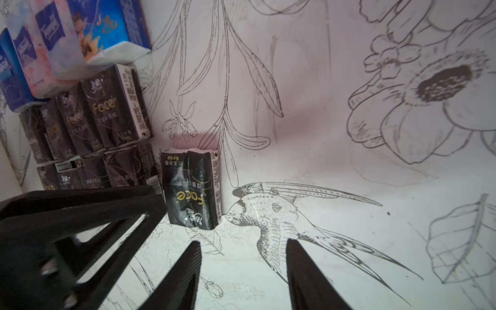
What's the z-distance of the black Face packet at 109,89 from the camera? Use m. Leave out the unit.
0.153
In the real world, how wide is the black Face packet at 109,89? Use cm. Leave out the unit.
4.5
